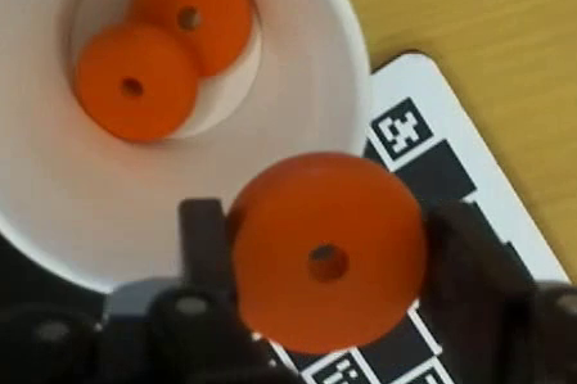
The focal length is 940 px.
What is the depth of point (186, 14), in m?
0.29
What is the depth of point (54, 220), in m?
0.21
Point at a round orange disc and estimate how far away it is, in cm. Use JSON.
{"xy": [329, 211], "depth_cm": 16.1}
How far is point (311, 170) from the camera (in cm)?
16.4
